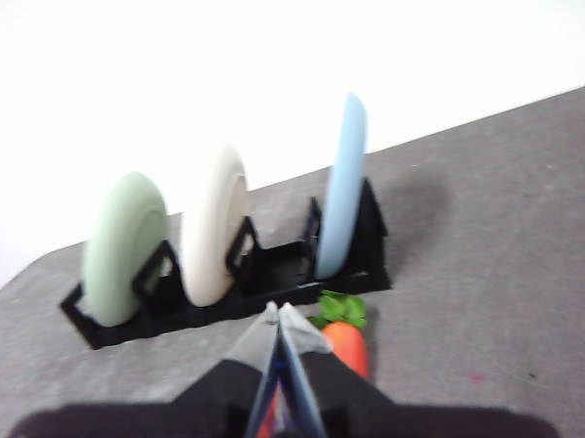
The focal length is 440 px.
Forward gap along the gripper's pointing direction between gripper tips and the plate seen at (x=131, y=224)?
Roughly 0.349 m.
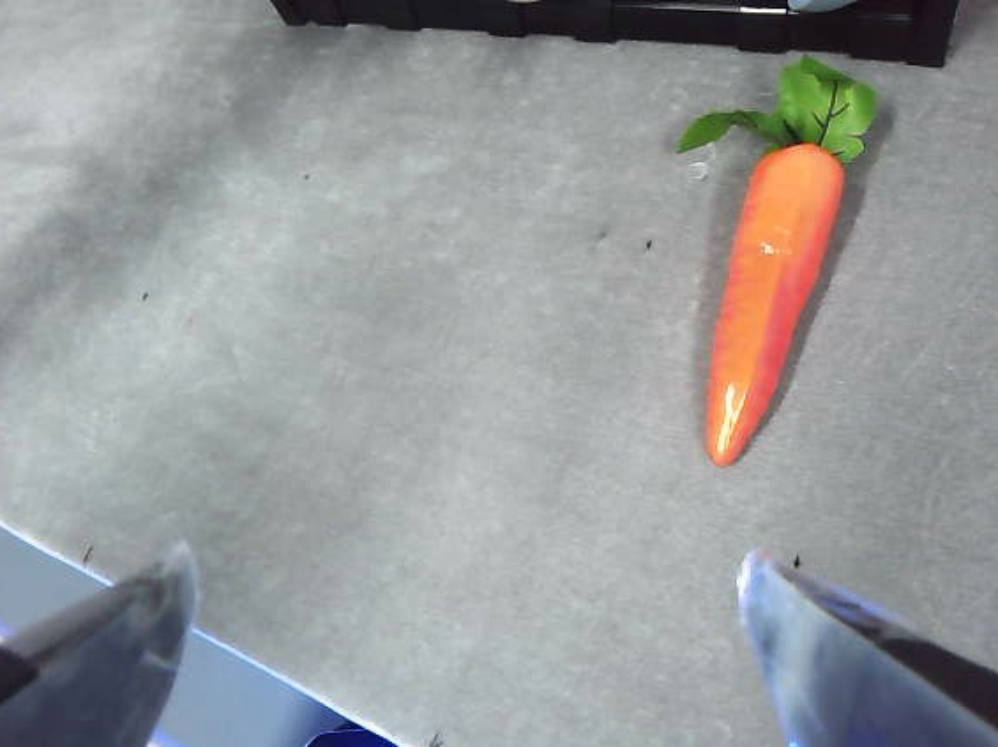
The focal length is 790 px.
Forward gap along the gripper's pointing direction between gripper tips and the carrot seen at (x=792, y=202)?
Roughly 0.228 m.
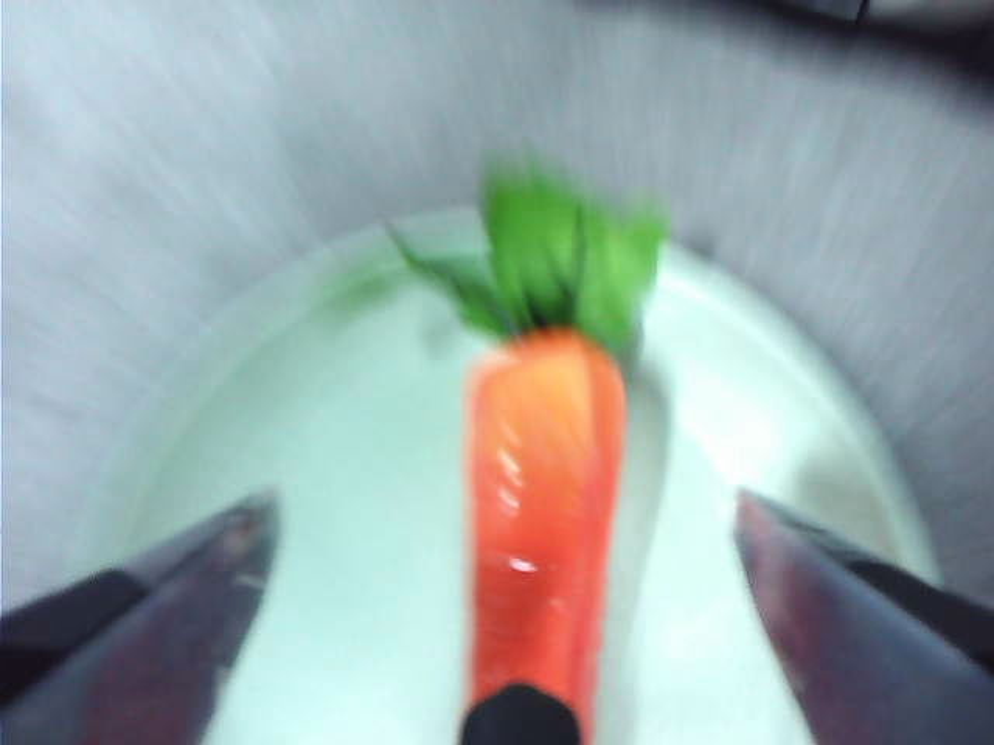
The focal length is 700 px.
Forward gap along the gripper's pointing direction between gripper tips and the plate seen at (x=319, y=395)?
Roughly 0.079 m.
